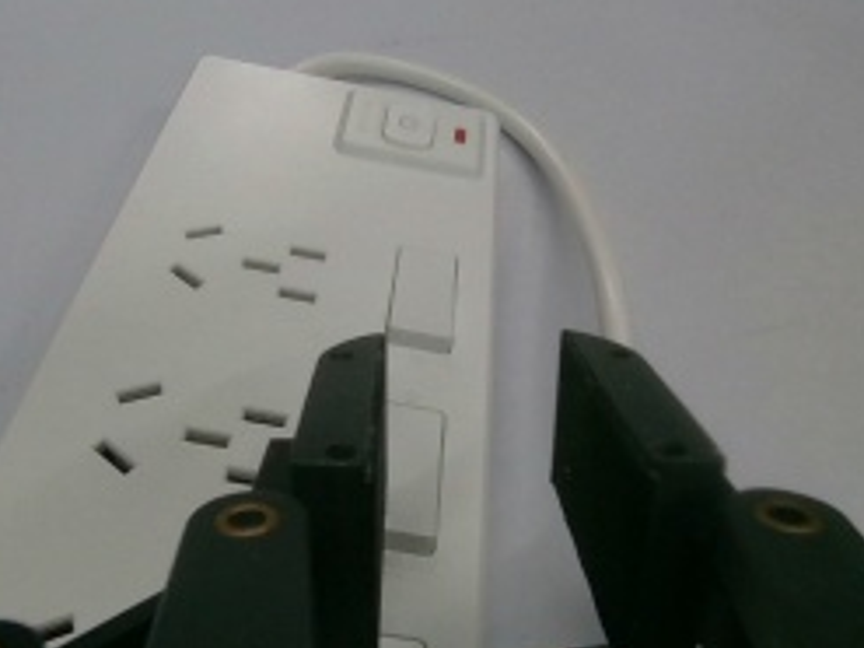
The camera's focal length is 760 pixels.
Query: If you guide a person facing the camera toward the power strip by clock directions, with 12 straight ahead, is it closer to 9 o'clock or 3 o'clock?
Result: 3 o'clock
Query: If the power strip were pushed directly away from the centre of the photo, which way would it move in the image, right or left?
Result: left
